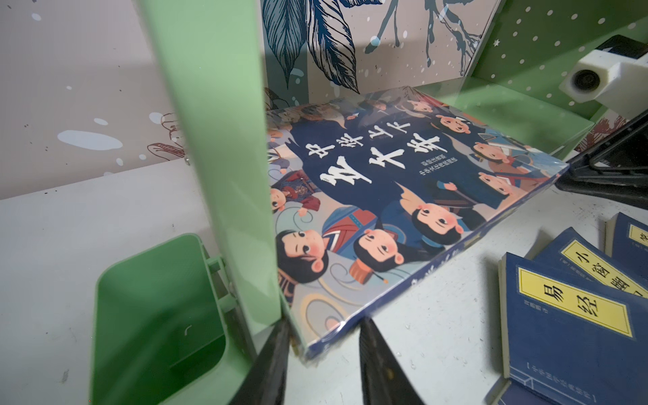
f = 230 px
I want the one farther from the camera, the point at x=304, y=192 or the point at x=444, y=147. The point at x=444, y=147.
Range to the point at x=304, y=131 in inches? 7.4 inches.
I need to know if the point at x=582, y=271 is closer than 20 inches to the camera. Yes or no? Yes.
